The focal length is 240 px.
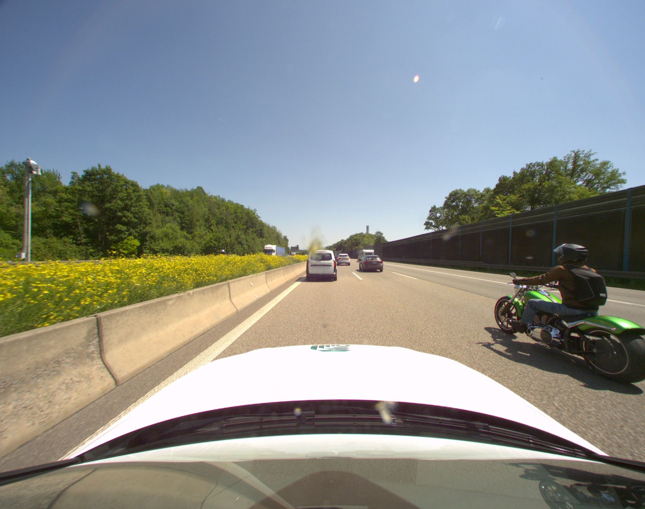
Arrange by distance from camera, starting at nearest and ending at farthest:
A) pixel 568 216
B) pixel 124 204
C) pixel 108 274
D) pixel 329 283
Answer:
pixel 108 274
pixel 329 283
pixel 568 216
pixel 124 204

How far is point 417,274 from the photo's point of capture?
711 inches

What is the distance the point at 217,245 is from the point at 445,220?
229 feet

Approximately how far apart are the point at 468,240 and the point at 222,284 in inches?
1099

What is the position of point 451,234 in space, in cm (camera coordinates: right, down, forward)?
(1592, -235, 3094)

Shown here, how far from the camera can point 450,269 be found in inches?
984

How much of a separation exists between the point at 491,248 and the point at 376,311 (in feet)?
72.1

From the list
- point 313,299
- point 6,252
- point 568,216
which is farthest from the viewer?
point 6,252

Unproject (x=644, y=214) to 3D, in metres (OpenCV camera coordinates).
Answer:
(15.51, -1.87, 11.80)

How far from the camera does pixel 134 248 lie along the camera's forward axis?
1210 inches

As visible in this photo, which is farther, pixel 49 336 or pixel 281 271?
pixel 281 271

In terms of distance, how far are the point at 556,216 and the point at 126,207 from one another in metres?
42.6

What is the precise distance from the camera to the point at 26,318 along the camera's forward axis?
2.60 meters

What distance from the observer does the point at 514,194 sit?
146 feet

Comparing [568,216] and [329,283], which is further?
[568,216]

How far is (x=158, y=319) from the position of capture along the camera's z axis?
371 centimetres

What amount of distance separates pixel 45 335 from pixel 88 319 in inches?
17.2

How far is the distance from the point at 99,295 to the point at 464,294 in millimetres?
9823

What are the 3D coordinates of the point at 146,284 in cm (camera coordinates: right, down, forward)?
(-284, 50, 380)

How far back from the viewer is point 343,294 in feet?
30.0

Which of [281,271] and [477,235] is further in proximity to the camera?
[477,235]

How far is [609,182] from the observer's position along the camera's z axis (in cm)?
4289

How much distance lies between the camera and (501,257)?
71.1 feet
